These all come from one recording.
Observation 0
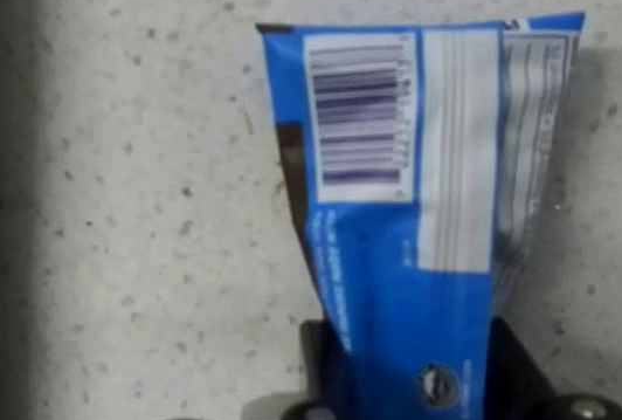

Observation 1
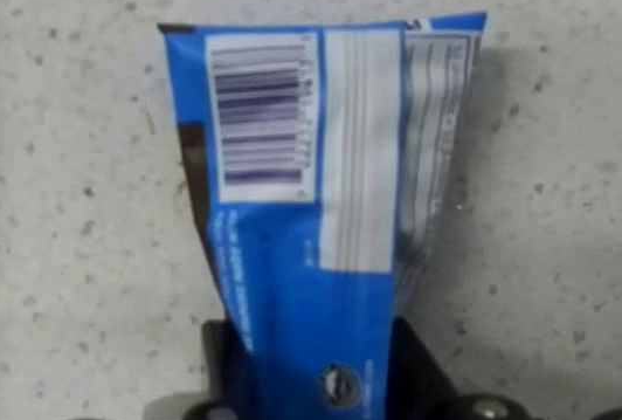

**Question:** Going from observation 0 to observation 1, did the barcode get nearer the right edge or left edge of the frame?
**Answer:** left edge

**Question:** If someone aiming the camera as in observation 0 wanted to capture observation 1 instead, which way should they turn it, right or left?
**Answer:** right

